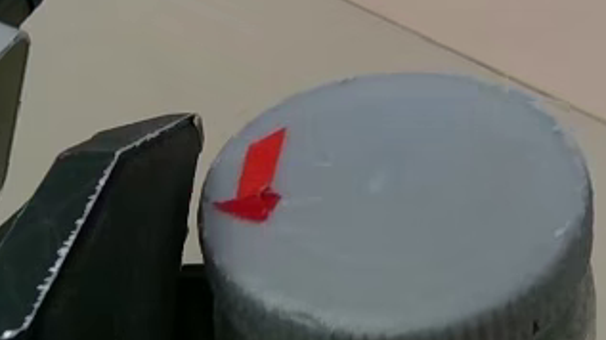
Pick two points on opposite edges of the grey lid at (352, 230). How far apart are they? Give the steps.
Real size ≈ 4.2 cm
Edges: (201, 230), (589, 230)
Size in the image = 589 - 201 = 388 px
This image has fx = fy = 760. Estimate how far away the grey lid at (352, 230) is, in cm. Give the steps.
Distance = focal length × real size / size in the image = 760 × 4.2 / 388 = 8.2 cm
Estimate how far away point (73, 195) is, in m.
0.070
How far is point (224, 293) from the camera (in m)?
0.077
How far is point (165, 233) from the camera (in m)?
0.086
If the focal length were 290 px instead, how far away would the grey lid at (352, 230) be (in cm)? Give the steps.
Distance = focal length × real size / size in the image = 290 × 4.2 / 388 = 3.1 cm
